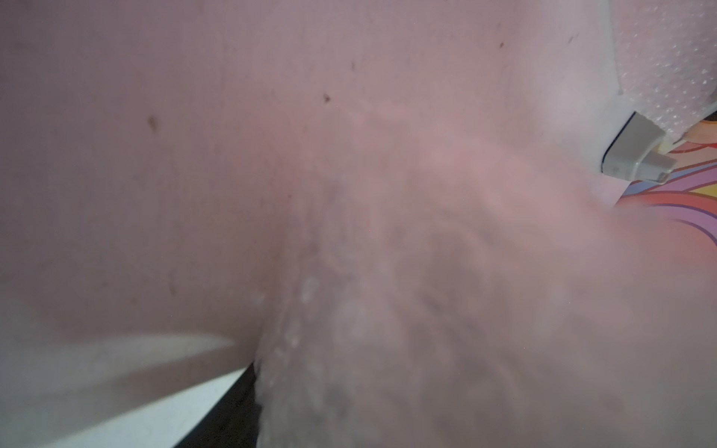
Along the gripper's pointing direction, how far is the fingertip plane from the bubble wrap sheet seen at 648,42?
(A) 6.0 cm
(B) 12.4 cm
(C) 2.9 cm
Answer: B
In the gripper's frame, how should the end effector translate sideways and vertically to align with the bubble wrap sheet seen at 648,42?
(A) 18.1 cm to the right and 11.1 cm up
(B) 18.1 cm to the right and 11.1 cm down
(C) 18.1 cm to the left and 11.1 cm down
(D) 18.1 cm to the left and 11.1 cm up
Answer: A
